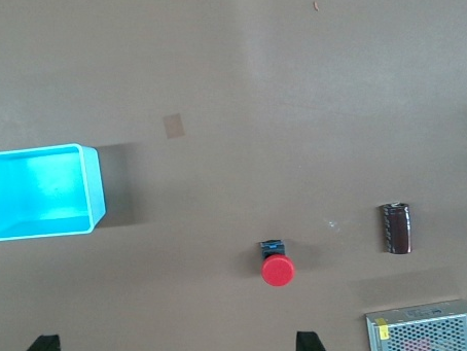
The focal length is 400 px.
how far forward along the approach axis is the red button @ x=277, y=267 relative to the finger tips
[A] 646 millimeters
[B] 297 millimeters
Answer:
B
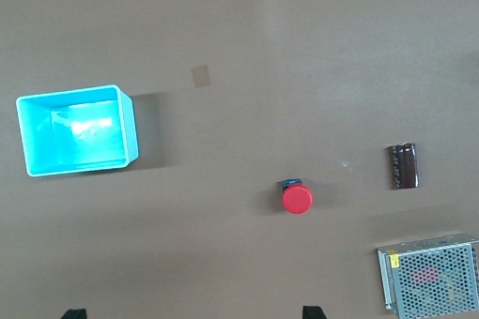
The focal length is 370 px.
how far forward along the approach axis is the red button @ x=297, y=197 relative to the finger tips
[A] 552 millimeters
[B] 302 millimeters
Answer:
B
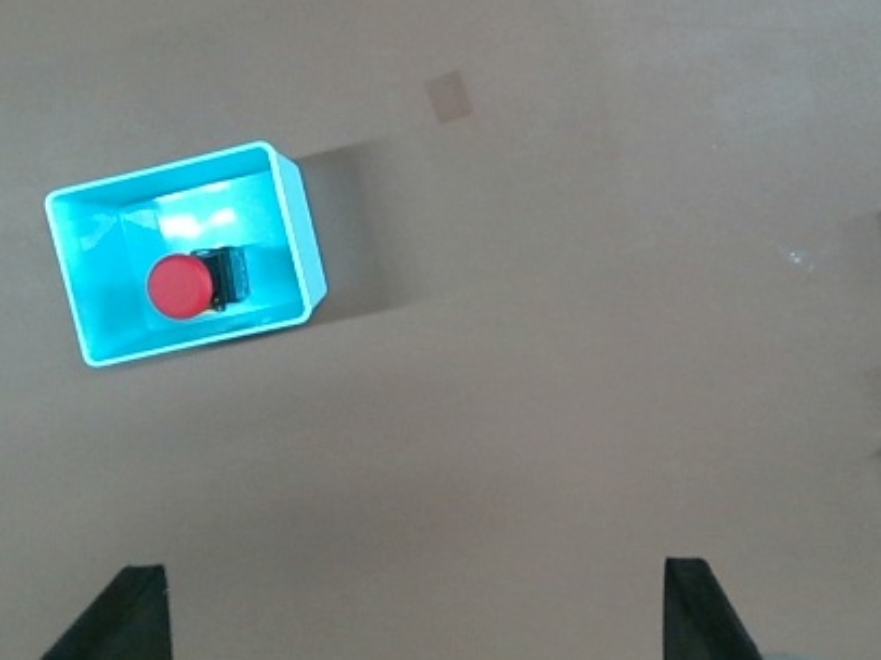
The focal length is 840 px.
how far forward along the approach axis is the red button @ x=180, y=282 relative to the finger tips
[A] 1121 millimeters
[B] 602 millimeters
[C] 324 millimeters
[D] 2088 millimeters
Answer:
C
